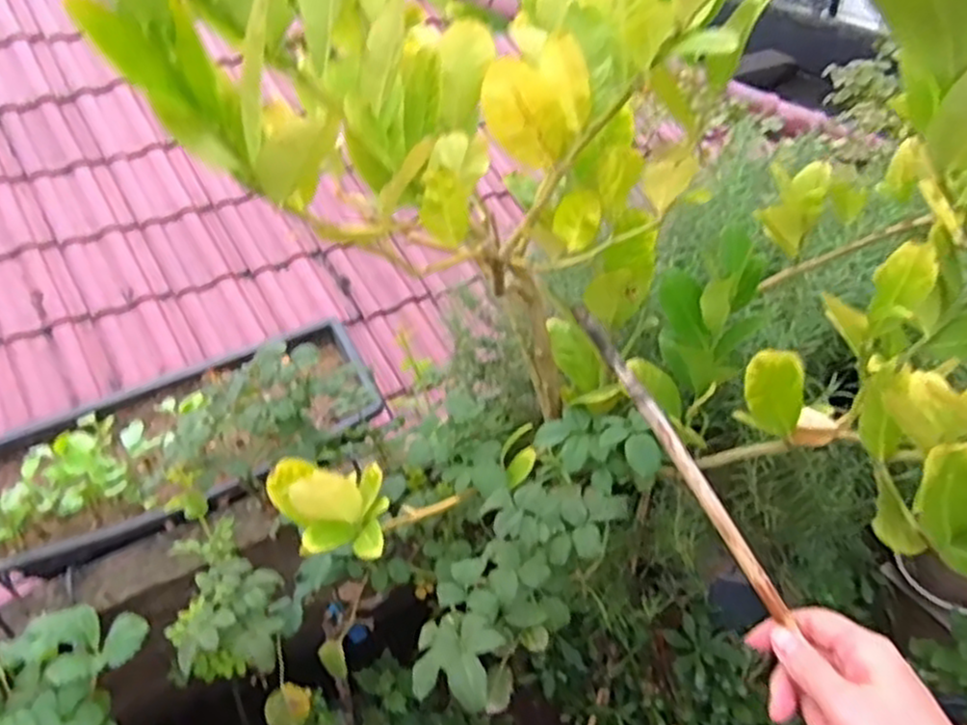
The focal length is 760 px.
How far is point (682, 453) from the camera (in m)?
0.50
